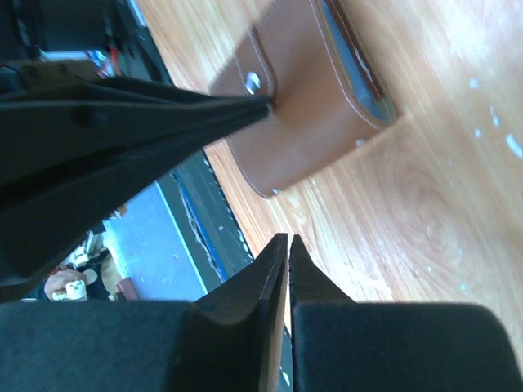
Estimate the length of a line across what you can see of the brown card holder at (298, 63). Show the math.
Actual size ≈ 7.5 cm
Edges: (259, 21), (329, 163)
Apparent size = √((329 − 259)² + (163 − 21)²) = 158 px
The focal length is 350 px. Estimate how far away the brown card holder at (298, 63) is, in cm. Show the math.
Distance from the camera = focal length × actual size / apparent size = 350 × 7.5 / 158 = 16.6 cm
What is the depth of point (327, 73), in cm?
14.7
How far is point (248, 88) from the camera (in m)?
0.184
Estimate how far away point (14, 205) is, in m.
0.100
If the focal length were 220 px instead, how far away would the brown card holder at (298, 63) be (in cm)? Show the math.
Distance from the camera = focal length × actual size / apparent size = 220 × 7.5 / 158 = 10.4 cm
